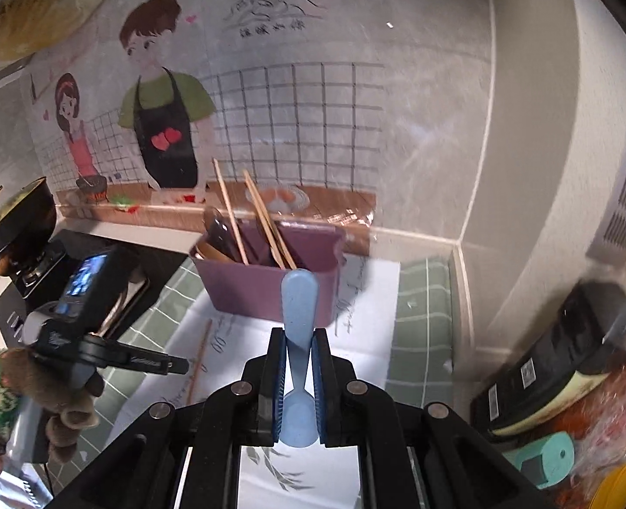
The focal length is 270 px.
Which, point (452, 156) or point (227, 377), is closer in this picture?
point (227, 377)

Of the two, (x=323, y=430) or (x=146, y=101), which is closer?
(x=323, y=430)

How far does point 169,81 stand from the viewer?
1.108 ft

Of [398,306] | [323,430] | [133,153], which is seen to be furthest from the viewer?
[133,153]

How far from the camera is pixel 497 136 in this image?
0.794 ft

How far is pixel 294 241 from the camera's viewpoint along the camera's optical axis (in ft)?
1.132

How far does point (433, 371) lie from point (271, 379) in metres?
0.262

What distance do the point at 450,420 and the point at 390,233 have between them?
0.375 m

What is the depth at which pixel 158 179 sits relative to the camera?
487 millimetres

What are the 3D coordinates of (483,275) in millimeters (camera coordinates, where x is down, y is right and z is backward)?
(22, 204, -271)

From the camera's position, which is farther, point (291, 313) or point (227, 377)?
point (227, 377)

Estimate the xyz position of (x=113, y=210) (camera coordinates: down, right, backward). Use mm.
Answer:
(-131, -552, -588)

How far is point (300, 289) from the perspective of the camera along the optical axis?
0.103 metres

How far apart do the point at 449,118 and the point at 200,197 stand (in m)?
0.454

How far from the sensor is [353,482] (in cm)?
18.9

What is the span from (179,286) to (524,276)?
1.510 feet

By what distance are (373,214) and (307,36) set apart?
282 mm

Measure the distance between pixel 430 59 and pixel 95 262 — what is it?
0.414 m

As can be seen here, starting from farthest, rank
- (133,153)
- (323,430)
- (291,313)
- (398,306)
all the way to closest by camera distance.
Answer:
1. (133,153)
2. (398,306)
3. (291,313)
4. (323,430)

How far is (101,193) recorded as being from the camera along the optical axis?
0.576 meters

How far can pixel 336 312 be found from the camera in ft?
1.194

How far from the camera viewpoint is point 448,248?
39.0 centimetres

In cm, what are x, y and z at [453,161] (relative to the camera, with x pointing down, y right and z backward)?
(-12.9, 19.4, -31.6)
